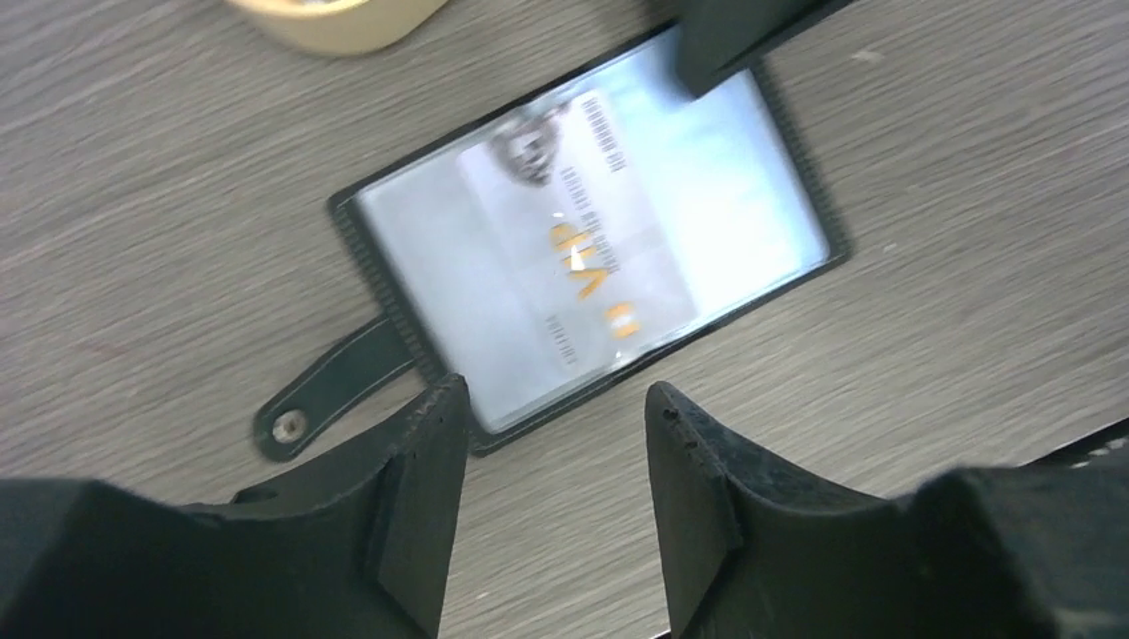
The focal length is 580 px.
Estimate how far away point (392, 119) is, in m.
0.19
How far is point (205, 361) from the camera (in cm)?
19.6
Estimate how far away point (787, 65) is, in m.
0.20
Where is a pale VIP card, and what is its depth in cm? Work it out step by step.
Pixel: (550, 176)
Endpoints: (525, 117), (632, 356)
Apparent span = √((632 − 525)² + (356 − 117)²) = 262 px
Actual span ≈ 8.9 cm
Distance = focal length × actual span ÷ apparent span = 580 × 8.9 ÷ 262 = 19.7 cm
